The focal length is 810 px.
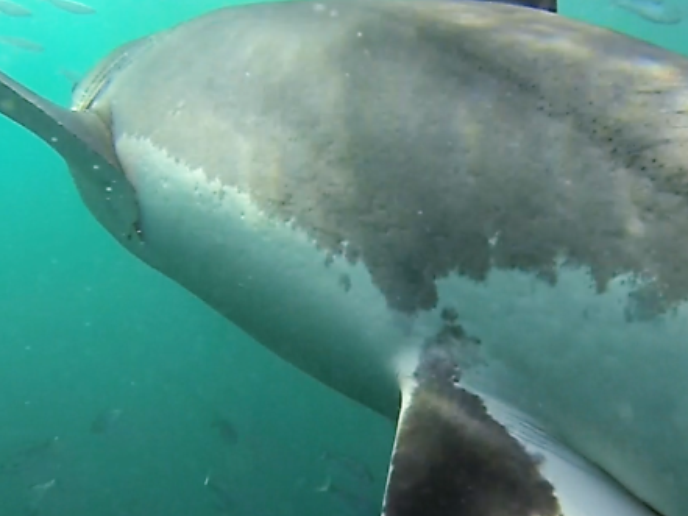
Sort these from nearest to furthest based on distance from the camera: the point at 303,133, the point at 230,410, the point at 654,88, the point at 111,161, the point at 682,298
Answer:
1. the point at 682,298
2. the point at 654,88
3. the point at 303,133
4. the point at 111,161
5. the point at 230,410

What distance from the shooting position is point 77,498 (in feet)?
34.4

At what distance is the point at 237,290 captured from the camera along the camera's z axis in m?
2.54

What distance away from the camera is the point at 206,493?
35.4ft

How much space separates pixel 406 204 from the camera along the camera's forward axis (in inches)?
79.2

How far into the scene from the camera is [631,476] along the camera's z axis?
1718mm

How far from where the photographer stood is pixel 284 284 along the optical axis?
7.50 feet

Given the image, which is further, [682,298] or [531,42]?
[531,42]

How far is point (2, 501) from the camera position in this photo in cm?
1022

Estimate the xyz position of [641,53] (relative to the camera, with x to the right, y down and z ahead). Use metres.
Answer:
(0.75, -0.52, 2.05)

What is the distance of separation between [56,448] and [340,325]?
411 inches

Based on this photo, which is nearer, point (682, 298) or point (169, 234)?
point (682, 298)

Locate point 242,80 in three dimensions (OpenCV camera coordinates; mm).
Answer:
(-315, -553, 2516)

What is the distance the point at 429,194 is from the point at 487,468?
2.19 feet

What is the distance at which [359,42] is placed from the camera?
235 centimetres

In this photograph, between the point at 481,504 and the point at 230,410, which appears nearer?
the point at 481,504

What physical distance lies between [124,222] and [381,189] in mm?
1257

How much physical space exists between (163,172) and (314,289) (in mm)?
741

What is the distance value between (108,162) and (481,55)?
1.28 m

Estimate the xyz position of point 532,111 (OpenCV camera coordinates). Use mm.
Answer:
(450, -351, 1934)

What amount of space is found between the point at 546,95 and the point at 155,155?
1315 mm

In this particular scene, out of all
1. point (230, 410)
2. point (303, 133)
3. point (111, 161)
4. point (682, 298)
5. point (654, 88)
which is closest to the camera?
point (682, 298)

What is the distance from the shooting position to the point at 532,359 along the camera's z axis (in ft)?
5.88
